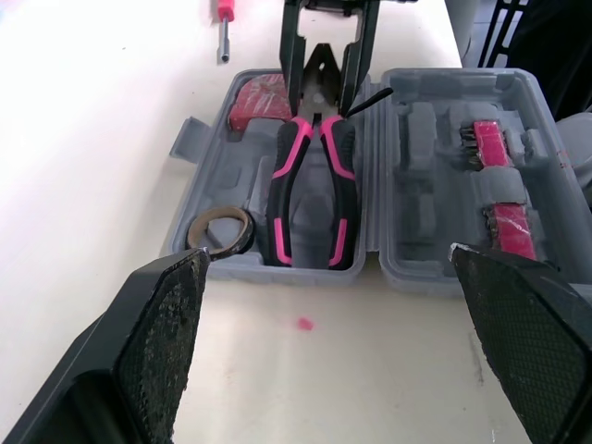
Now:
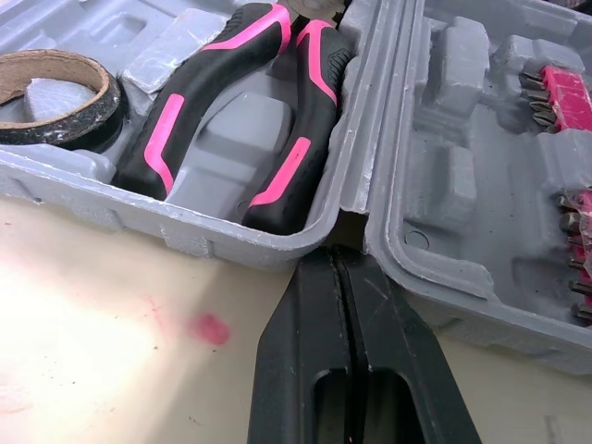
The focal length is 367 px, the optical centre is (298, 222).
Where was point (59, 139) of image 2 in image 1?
[237, 250]
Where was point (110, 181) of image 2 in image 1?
[264, 263]
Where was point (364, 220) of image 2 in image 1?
[378, 253]
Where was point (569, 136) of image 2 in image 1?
[486, 172]
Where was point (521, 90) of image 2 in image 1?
[461, 141]
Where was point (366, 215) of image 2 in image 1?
[378, 251]
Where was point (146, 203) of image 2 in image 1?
[286, 271]
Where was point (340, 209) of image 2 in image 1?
[366, 251]
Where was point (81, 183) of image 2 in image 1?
[258, 268]
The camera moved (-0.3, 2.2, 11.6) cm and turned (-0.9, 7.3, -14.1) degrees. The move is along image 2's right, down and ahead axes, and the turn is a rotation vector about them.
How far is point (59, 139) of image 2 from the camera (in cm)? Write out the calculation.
In image 1: (237, 250)
Lens distortion: small
Without the rotation = (237, 250) rotated by (0.9, -7.3, 14.1) degrees = (184, 223)
Shift in x = 184 − 59 = 125 px
Pixels from centre = 184 − 298 = -114 px
Depth = (focal length × move right − pixels from centre × move ahead) / shift = (367 × (-0.3) − (-114) × 11.6) / 125 = (-110.1 − (-1322.4)) / 125 = 1212.3 / 125 = 9.7 cm
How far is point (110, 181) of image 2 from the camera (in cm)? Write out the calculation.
In image 1: (264, 263)
Lens distortion: small
Without the rotation = (264, 263) rotated by (0.9, -7.3, 14.1) degrees = (208, 243)
Shift in x = 208 − 110 = 98 px
Pixels from centre = 208 − 298 = -90 px
Depth = (focal length × move right − pixels from centre × move ahead) / shift = (367 × (-0.3) − (-90) × 11.6) / 98 = (-110.1 − (-1044)) / 98 = 933.9 / 98 = 9.5 cm
